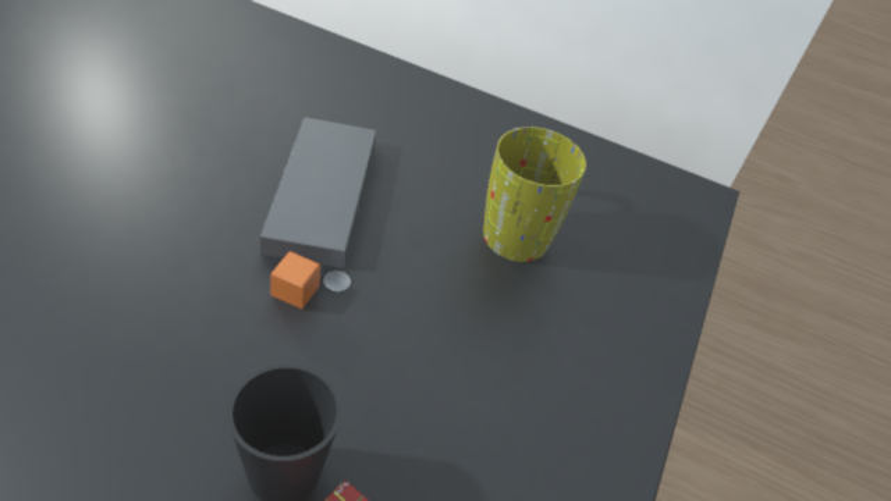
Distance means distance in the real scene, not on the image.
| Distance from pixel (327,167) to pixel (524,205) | 19 cm |
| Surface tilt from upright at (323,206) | 90° |
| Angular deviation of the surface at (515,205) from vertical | 3° |
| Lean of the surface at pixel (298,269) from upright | 90° |
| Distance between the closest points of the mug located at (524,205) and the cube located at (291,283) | 16 cm |
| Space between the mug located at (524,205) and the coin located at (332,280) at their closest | 13 cm |
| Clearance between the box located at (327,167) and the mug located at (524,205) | 11 cm |
